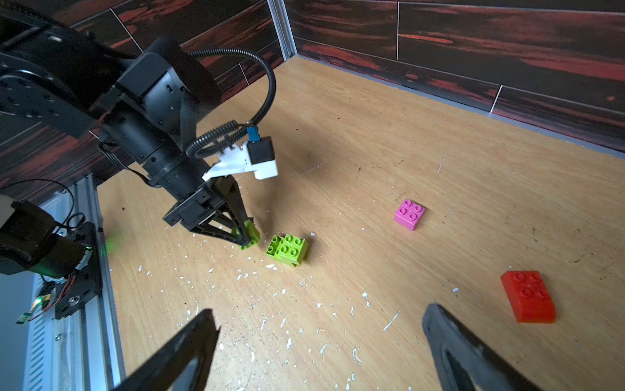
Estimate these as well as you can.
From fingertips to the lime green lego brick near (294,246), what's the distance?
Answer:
0.236 m
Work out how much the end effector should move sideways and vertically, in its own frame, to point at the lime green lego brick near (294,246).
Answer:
left: 0.033 m; down: 0.124 m
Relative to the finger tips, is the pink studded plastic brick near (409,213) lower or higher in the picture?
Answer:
higher
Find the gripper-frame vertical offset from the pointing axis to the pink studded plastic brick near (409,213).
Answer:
down: 0.081 m
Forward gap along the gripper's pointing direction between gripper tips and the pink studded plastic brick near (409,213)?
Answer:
0.215 m
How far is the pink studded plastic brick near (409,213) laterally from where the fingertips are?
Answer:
right: 0.136 m
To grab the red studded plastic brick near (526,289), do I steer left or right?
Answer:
right
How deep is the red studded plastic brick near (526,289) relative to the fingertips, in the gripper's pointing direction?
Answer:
0.110 m
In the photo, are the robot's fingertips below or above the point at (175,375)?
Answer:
above
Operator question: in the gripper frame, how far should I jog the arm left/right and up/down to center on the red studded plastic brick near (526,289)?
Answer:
right: 0.231 m; down: 0.108 m
